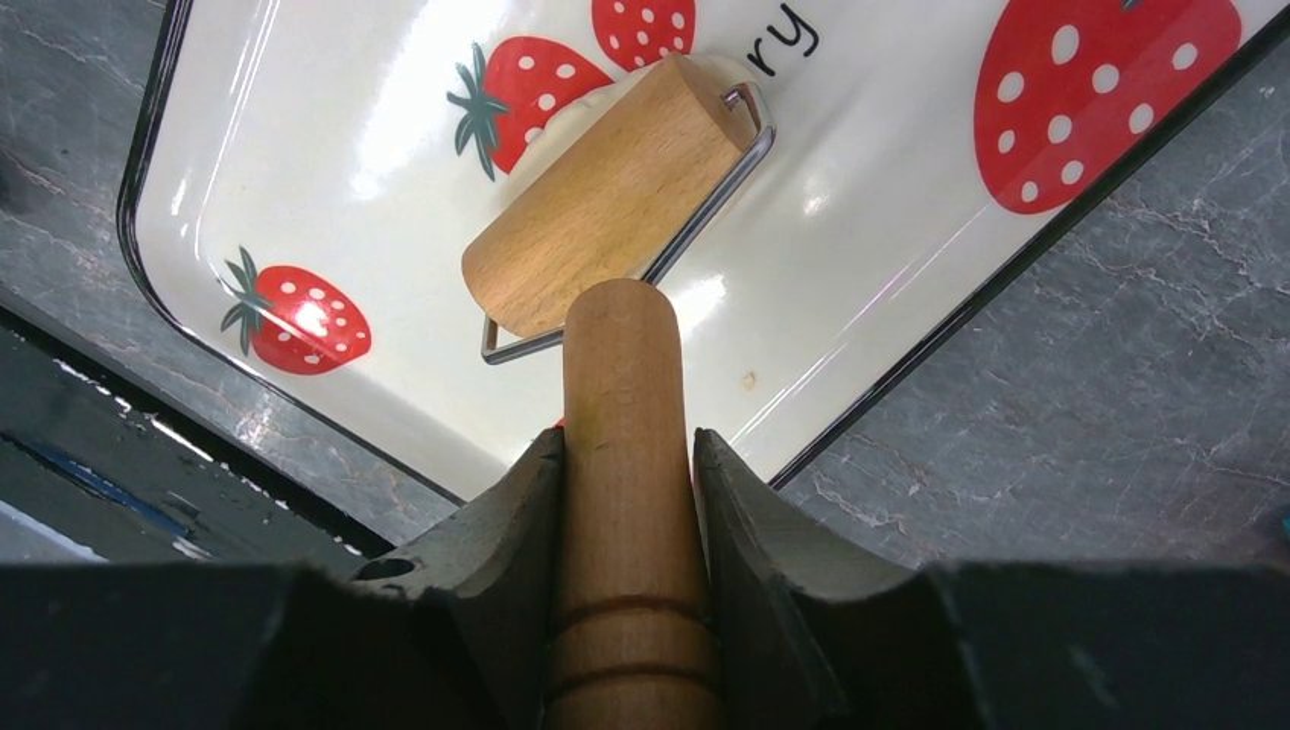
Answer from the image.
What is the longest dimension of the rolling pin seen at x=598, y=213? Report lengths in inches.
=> 3.8
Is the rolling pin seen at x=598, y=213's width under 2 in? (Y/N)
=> Y.
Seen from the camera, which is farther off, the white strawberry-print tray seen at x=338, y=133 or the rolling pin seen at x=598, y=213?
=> white strawberry-print tray
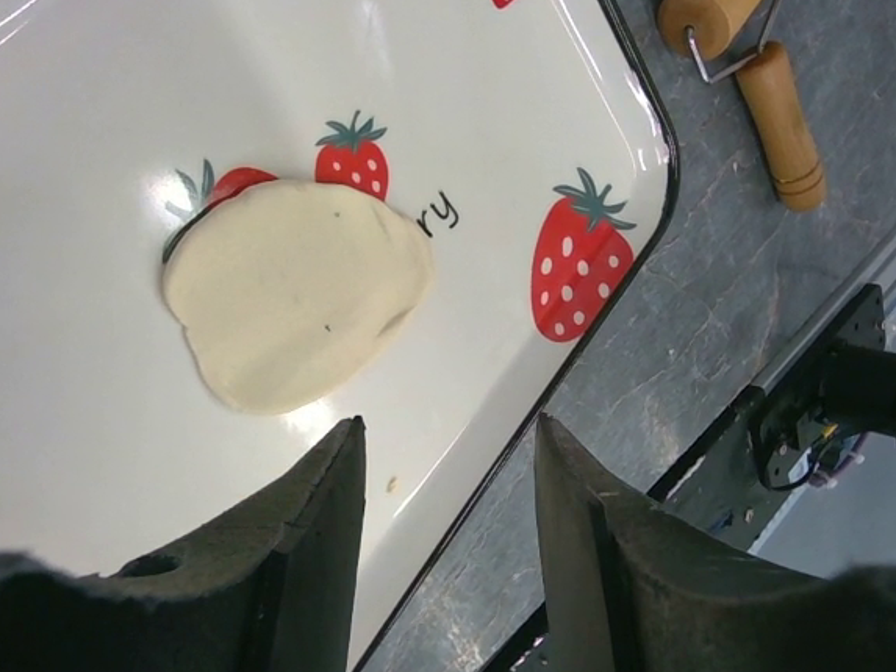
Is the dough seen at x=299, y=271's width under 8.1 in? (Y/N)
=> Y.
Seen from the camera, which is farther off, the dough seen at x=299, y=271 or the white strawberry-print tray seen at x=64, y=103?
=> dough
